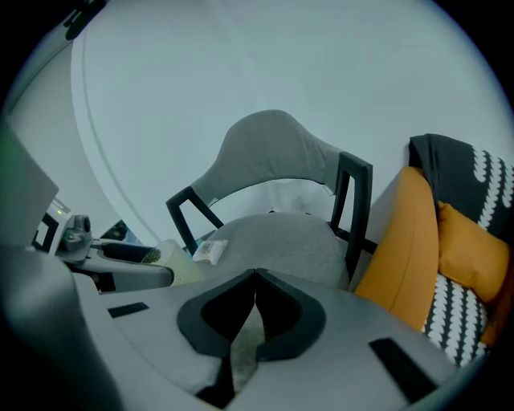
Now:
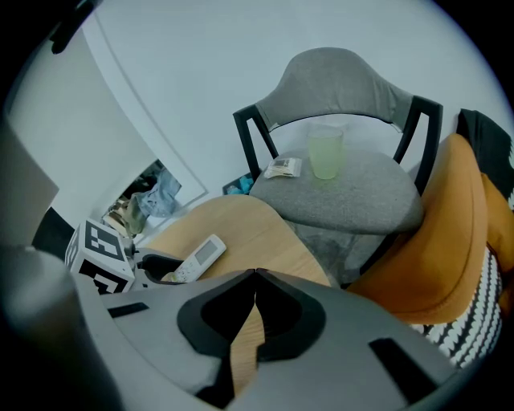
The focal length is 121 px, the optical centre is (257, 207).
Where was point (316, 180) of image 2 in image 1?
[230, 267]
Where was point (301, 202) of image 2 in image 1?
hidden
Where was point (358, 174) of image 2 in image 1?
[272, 259]
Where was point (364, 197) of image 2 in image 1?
hidden
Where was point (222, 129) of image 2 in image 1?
hidden
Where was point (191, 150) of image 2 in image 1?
[152, 214]
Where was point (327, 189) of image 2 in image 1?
hidden
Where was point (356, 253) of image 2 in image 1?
hidden
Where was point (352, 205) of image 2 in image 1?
hidden
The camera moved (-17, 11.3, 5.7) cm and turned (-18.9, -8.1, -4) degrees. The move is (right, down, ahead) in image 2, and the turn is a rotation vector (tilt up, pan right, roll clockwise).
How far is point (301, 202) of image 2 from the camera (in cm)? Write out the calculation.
In image 1: hidden, so can't triangulate
Depth by eye ≈ 24.1 cm
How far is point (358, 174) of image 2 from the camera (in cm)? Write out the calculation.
In image 1: (272, 259)
Lens distortion: too large to triangulate
Depth by eye ≈ 23.7 cm
